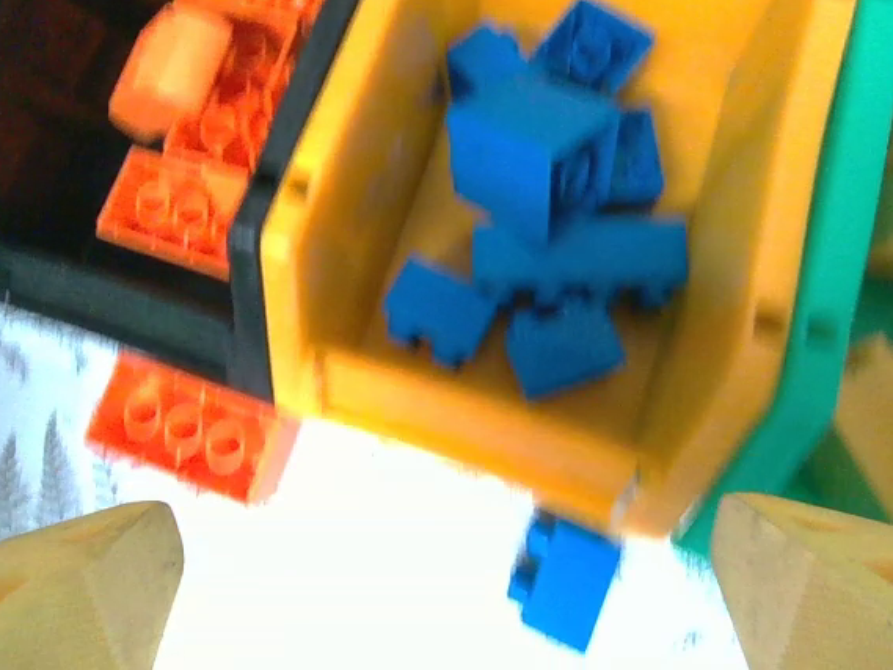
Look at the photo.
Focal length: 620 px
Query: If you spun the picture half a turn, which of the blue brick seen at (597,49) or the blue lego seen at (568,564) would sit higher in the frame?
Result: The blue lego
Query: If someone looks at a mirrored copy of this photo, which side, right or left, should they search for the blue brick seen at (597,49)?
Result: Left
